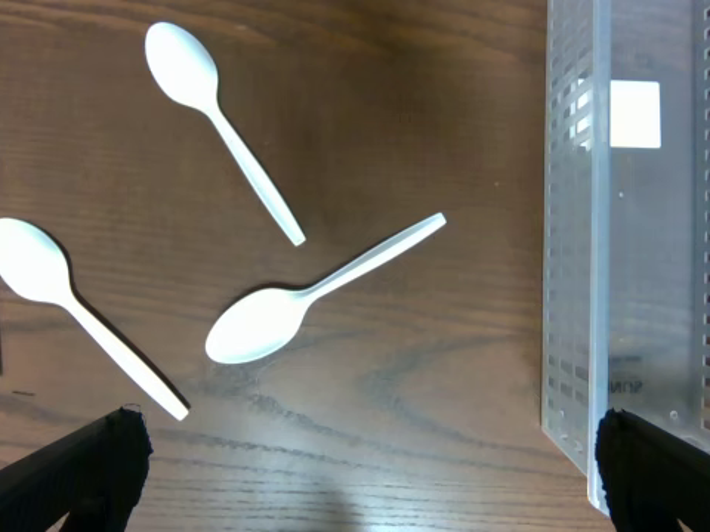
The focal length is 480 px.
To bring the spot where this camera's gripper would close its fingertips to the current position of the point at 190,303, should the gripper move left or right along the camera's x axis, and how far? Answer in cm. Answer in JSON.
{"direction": "left", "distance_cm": 10.5}

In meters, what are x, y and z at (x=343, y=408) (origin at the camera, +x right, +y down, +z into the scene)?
(-0.007, 0.091, 0.306)

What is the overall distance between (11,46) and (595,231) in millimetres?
363

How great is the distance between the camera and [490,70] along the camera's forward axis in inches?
12.39

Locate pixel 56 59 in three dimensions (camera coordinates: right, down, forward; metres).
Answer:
(-0.188, -0.130, 0.305)

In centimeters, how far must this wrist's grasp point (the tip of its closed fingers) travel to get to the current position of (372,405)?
21.8

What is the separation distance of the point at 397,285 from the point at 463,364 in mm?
67

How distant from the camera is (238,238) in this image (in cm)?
30.6

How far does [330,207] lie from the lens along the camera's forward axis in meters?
0.309

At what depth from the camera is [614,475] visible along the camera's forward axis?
0.088 m

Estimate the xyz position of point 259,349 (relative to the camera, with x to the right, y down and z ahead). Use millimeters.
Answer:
(-60, 52, 304)

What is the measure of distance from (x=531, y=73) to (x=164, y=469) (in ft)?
1.143

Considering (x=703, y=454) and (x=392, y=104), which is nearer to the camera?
(x=703, y=454)

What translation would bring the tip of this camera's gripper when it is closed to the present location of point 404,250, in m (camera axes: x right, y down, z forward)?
(0.030, -0.044, 0.214)

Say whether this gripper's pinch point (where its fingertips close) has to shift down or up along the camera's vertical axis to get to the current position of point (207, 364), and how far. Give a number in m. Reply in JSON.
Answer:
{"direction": "down", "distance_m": 0.028}

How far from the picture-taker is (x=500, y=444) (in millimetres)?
308

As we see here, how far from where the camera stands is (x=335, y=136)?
1.017 feet

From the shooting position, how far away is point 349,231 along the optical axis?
309 millimetres

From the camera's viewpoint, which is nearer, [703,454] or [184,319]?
[703,454]

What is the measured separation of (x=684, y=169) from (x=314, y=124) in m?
0.250

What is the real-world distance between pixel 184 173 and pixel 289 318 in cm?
11.3

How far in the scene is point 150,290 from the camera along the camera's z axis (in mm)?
303

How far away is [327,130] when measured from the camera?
310mm

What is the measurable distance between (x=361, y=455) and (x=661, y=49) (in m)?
0.337
